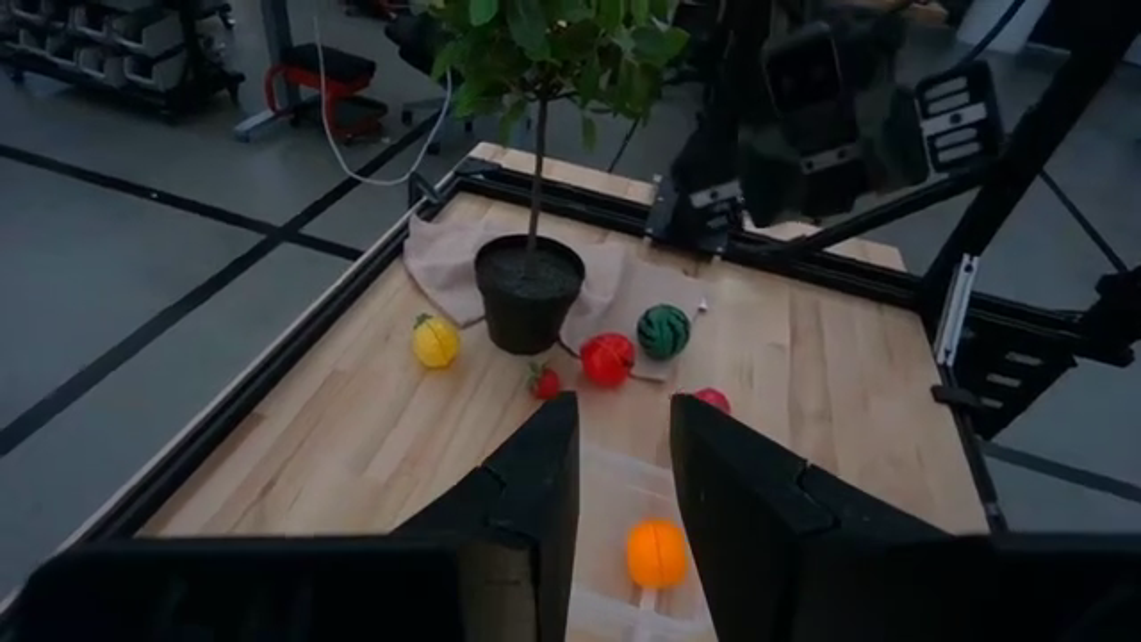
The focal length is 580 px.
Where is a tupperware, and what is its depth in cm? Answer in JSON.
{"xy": [614, 534], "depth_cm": 51.1}
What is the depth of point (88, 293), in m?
1.78
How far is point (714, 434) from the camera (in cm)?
8.6
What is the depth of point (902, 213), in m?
0.77
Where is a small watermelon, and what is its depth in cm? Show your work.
Location: (664, 330)
Opposite edges: (663, 304), (663, 361)
Size in pixels = 361 − 304 = 57 px
Real size ≈ 6.5 cm
Distance = focal length × real size / size in pixels = 580 × 6.5 / 57 = 66.1 cm
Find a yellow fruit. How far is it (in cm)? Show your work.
Location: (437, 339)
Opposite edges: (435, 316), (435, 368)
Size in pixels = 368 − 316 = 52 px
Real size ≈ 5.6 cm
Distance = focal length × real size / size in pixels = 580 × 5.6 / 52 = 62.5 cm
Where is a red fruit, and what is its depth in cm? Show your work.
Location: (607, 357)
Opposite edges: (607, 332), (607, 387)
Size in pixels = 387 − 332 = 55 px
Real size ≈ 5.9 cm
Distance = focal length × real size / size in pixels = 580 × 5.9 / 55 = 62.2 cm
